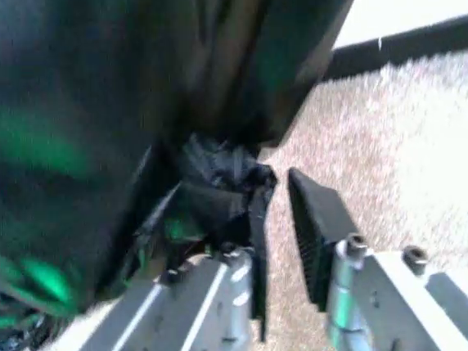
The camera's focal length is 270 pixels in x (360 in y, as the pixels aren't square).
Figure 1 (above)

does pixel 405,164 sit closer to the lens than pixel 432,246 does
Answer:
no
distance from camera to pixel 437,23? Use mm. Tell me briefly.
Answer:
Pixel 437,23 appears at a camera distance of 425 millimeters.
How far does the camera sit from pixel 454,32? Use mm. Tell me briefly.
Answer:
Pixel 454,32 sits 428 millimeters from the camera.
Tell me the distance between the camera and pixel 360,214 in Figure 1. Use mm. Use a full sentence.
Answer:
The camera sees pixel 360,214 in Figure 1 at a depth of 381 millimeters.
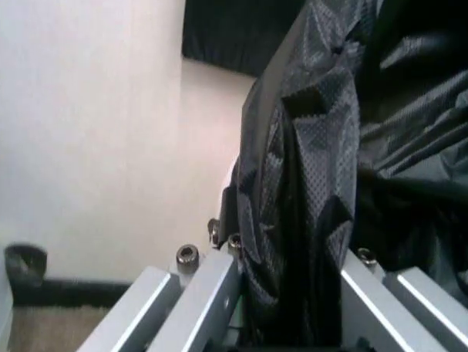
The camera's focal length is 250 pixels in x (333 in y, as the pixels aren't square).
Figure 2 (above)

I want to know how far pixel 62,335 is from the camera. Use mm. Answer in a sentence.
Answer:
The distance from the camera to pixel 62,335 comes out to 452 millimeters.
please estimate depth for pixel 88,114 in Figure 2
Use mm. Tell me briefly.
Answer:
Pixel 88,114 in Figure 2 is at a depth of 378 millimeters.
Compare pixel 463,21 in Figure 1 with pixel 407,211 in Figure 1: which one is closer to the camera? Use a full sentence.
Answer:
Between pixel 407,211 in Figure 1 and pixel 463,21 in Figure 1, the nearer to the camera turns out to be pixel 407,211 in Figure 1.
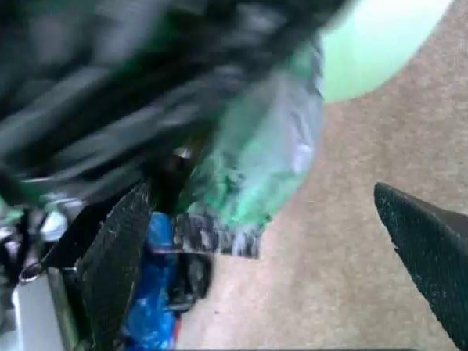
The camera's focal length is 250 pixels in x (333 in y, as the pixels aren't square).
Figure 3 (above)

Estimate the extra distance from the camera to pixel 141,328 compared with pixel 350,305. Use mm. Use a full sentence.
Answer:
The offset in depth of pixel 141,328 relative to pixel 350,305 is 309 millimeters.
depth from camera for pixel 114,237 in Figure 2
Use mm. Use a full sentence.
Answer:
Pixel 114,237 in Figure 2 appears at a camera distance of 463 millimeters.
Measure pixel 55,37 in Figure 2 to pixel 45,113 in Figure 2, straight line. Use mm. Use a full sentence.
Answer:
Pixel 55,37 in Figure 2 and pixel 45,113 in Figure 2 sit about 87 millimeters from each other.
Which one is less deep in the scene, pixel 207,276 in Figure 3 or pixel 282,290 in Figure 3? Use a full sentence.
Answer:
Comparing pixel 207,276 in Figure 3 with pixel 282,290 in Figure 3, the nearer to the camera is pixel 282,290 in Figure 3.
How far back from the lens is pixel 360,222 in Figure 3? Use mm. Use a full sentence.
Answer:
The distance from the camera to pixel 360,222 in Figure 3 is 347 millimeters.
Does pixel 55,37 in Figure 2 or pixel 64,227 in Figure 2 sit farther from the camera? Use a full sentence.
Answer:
Of pixel 55,37 in Figure 2 and pixel 64,227 in Figure 2, the one farther from the camera is pixel 64,227 in Figure 2.
